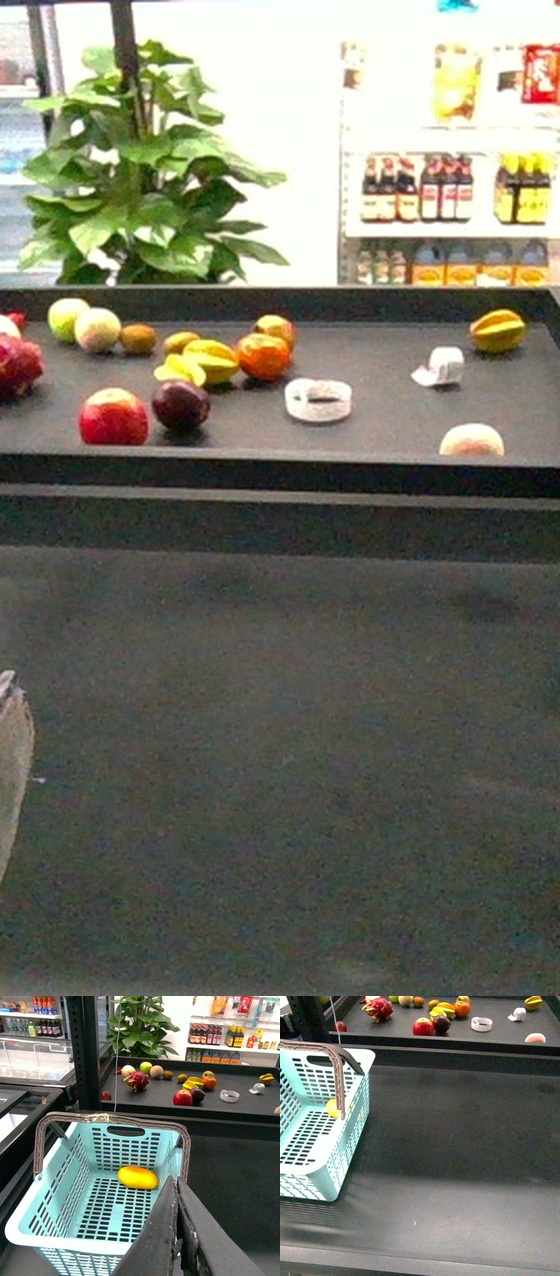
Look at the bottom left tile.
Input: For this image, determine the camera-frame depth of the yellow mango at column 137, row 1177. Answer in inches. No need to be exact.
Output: 26
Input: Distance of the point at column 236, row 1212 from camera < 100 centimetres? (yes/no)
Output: yes
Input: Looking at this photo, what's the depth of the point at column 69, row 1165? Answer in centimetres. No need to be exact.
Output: 57
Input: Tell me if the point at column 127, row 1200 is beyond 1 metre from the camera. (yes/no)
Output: no
